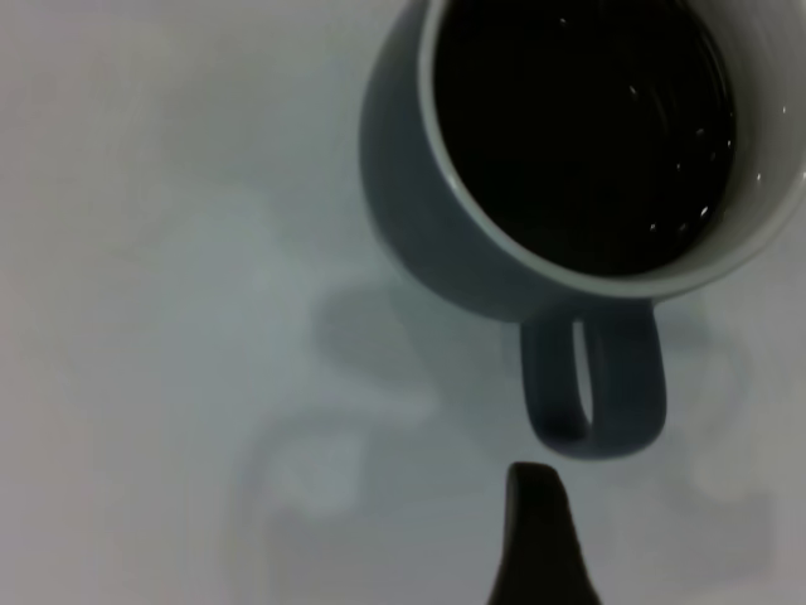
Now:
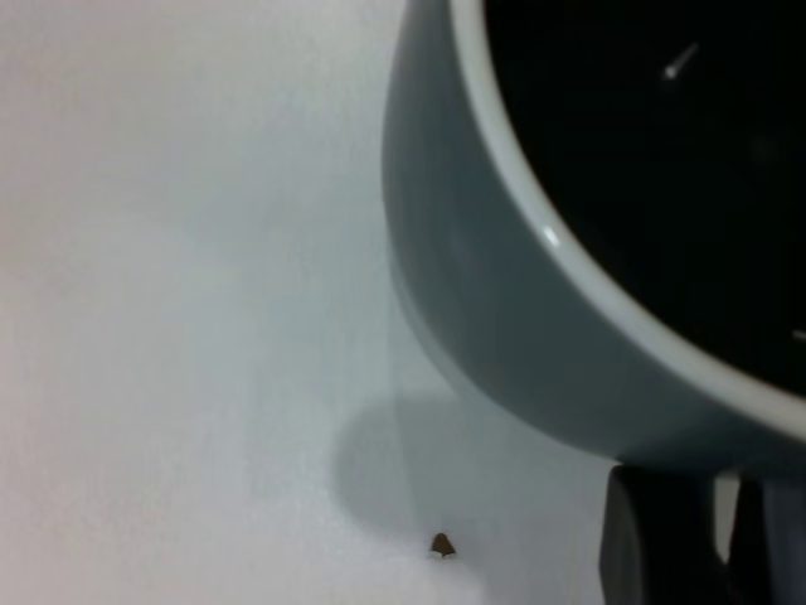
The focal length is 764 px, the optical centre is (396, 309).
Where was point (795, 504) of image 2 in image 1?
on the gripper
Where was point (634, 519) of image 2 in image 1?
on the gripper
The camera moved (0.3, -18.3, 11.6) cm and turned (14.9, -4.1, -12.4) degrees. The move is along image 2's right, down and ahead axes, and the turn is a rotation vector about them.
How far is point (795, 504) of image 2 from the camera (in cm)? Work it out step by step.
In image 1: it moves with the camera, so can't triangulate
Estimated depth: about 11.0 cm
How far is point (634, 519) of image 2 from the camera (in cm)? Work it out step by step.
In image 1: it moves with the camera, so can't triangulate
Estimated depth: about 10.5 cm
